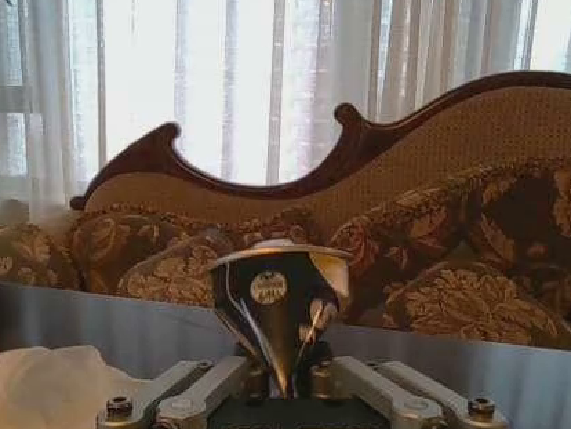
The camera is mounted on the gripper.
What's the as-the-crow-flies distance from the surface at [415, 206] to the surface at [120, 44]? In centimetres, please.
153.1 centimetres

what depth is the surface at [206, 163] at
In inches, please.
90.4 inches

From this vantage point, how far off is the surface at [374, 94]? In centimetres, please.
216.1 centimetres

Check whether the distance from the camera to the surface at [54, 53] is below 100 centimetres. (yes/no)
no

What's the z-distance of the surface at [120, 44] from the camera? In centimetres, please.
227.3 centimetres

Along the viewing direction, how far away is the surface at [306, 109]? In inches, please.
86.9 inches

